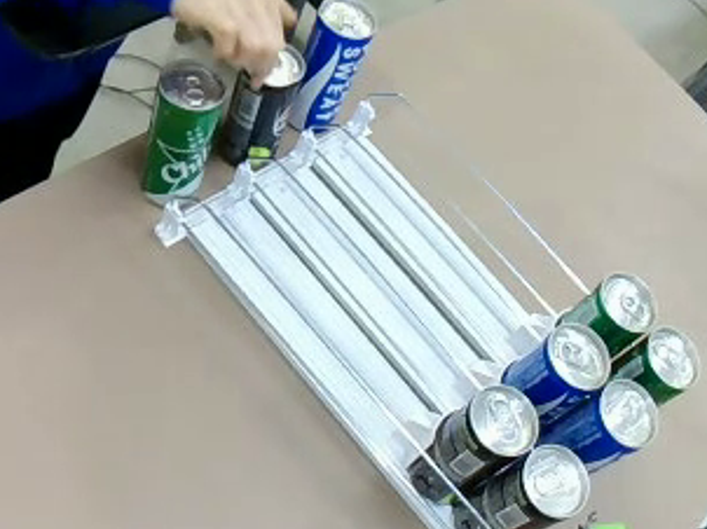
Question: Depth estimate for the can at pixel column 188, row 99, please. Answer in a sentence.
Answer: The camera is 606 millimeters from the can at pixel column 188, row 99.

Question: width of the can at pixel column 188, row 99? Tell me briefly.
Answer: Around 48 millimeters, I'd say.

